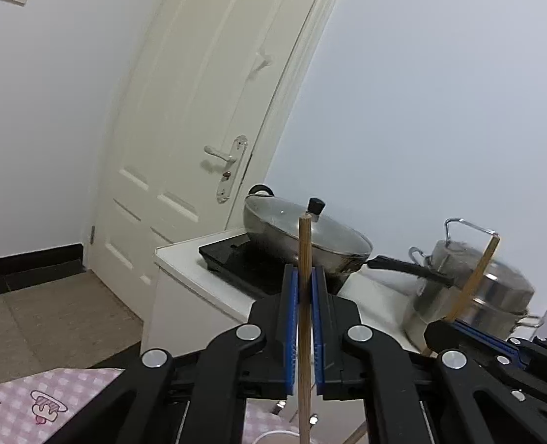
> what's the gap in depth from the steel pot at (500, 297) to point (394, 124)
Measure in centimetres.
by 37.1 centimetres
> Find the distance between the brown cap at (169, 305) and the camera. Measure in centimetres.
I don't see a brown cap.
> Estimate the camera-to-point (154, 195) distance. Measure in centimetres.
I'd estimate 126.5 centimetres.
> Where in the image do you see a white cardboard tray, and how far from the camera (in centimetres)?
I can't answer that: there isn't a white cardboard tray in the photo.
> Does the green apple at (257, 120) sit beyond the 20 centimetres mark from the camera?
I can't find the green apple in this picture.
